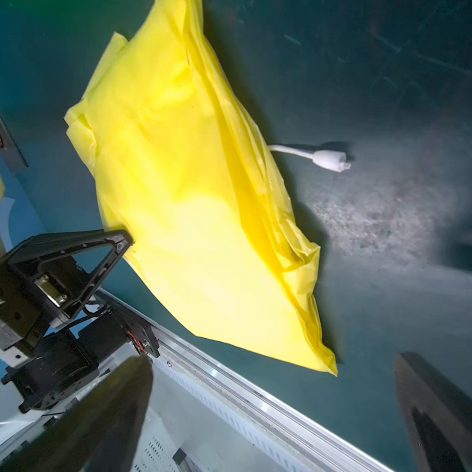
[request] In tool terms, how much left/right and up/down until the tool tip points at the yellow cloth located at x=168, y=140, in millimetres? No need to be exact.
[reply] left 60; up 61
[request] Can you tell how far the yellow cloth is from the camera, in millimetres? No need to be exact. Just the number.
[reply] 160
